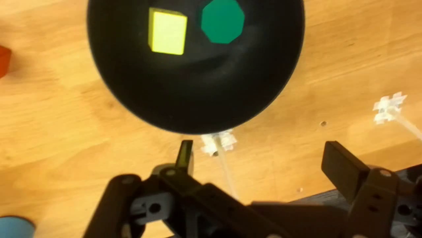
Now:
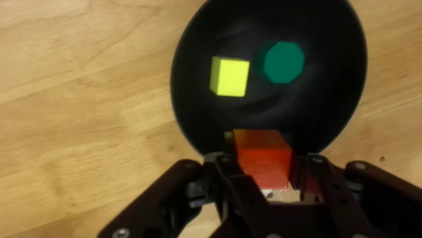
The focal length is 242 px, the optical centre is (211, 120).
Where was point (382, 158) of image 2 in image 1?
[324, 123]
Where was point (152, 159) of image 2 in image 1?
[91, 115]
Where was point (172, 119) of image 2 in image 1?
hidden
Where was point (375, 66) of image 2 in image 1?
[325, 31]
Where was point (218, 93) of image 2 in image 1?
[153, 49]
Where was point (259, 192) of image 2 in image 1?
on the gripper
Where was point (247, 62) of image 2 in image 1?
[184, 17]
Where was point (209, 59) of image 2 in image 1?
[146, 10]
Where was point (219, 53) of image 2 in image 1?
[156, 3]
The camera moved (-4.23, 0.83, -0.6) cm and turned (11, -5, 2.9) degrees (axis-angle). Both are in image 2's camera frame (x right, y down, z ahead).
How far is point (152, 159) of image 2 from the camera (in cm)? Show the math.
Same point in image 1: (91, 115)
Lens distortion: small
Without the rotation = (91, 115) rotated by (-11, 5, -2.9) degrees = (116, 167)
Shift in x = 116 − 152 = -36 px
Pixels from centre = 116 − 211 = -95 px
Depth = (focal length × move right − pixels from centre × move ahead) ÷ shift = (242 × (-4.23) − (-95) × (-0.6)) ÷ (-36) = (-1023.66 − 57) ÷ (-36) = -1080.66 ÷ (-36) = 30.0 cm
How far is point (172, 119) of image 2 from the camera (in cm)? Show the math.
Same point in image 1: hidden, so can't triangulate
Depth ≈ 27.8 cm
